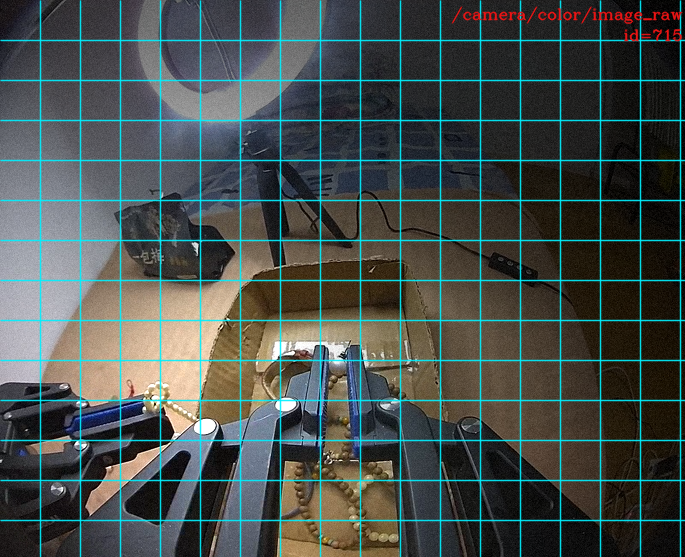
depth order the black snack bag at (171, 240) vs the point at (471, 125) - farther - the point at (471, 125)
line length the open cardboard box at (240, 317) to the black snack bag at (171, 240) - 8.3 inches
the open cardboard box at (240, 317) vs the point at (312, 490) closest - the point at (312, 490)
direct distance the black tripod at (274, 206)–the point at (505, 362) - 11.9 inches
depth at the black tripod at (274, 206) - 11.6 inches
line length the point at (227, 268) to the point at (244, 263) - 1.2 inches
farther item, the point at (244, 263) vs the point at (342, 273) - the point at (244, 263)
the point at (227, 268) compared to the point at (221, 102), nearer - the point at (221, 102)
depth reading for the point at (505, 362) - 8.3 inches
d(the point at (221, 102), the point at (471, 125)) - 56.5 inches
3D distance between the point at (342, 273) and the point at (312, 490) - 7.9 inches
